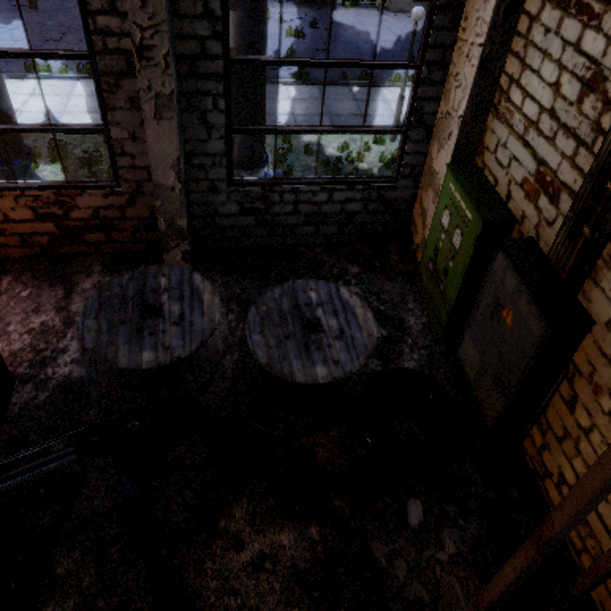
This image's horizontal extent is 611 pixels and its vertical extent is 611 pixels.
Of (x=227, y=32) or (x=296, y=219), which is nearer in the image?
(x=227, y=32)

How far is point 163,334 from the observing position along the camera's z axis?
592 cm

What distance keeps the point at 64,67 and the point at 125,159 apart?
32.3 ft

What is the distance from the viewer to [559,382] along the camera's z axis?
5568 millimetres

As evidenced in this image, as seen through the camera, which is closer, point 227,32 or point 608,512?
point 608,512

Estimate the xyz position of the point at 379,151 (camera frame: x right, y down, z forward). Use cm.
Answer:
(192, -406, 1260)

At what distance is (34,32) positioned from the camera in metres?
16.3

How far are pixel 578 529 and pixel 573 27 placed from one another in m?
5.51

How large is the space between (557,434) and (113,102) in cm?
710

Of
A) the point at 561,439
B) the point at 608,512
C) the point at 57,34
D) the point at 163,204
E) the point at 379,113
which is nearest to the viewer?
the point at 608,512

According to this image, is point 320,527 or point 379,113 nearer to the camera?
point 320,527

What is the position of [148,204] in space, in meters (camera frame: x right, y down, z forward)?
(-2.52, -1.67, 8.13)

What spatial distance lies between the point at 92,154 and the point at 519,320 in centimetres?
967

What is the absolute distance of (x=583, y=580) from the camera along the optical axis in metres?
5.60

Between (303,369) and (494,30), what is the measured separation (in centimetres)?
480

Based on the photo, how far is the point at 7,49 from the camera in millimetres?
6171

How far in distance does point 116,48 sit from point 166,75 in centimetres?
105

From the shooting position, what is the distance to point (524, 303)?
5.54 metres

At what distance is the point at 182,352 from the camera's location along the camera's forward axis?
5.78 m

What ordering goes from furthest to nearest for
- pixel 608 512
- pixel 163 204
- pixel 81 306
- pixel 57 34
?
pixel 57 34, pixel 81 306, pixel 163 204, pixel 608 512

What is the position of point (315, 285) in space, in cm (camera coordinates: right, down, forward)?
(14, -30, 665)

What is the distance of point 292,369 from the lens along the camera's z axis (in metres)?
5.78

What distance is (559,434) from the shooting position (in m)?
6.07
